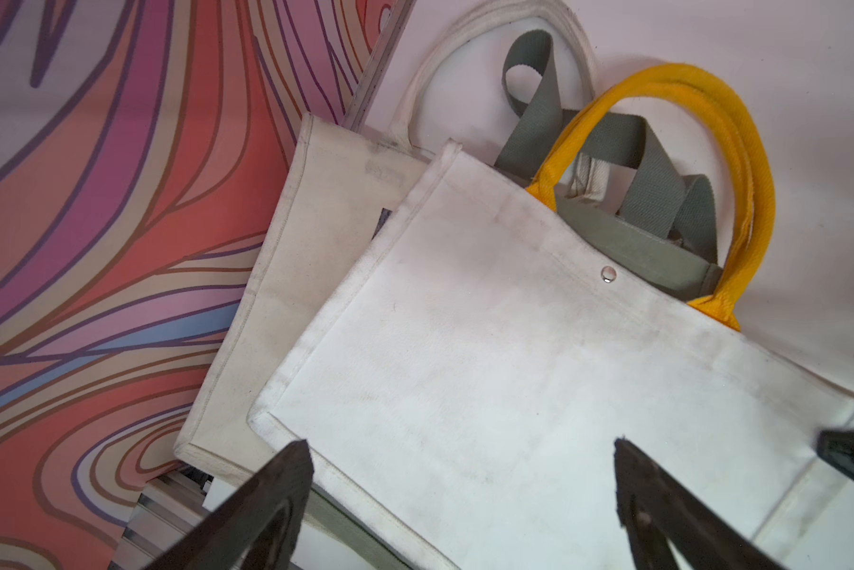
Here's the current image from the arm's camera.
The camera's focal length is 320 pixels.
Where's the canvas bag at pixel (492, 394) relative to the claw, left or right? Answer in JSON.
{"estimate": "right"}
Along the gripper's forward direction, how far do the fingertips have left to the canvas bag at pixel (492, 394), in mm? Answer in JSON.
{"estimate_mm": 100}
